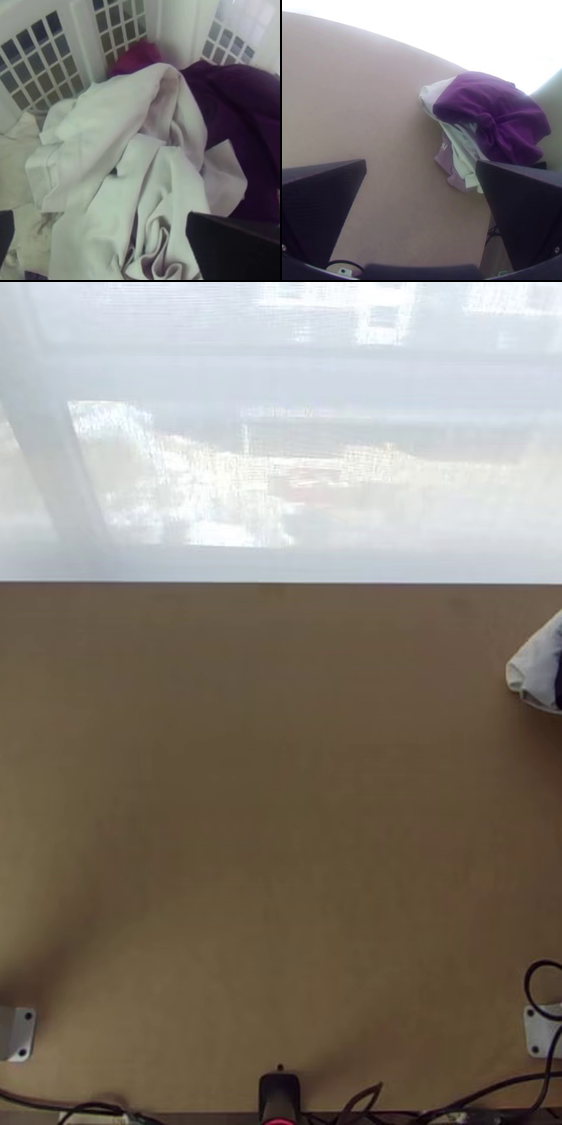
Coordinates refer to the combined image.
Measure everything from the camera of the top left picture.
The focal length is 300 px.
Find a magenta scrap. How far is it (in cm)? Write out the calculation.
Pixel: (137, 57)
Edge pixels: (110, 66), (157, 48)
Span in pixels = √((157 − 110)² + (66 − 48)²) = 50 px
Real span ≈ 7.9 cm
Distance from the camera = focal length × real span ÷ span in pixels = 300 × 7.9 ÷ 50 = 47.4 cm
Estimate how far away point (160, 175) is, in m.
0.281
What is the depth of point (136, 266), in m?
0.254
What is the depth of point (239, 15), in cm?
34.9
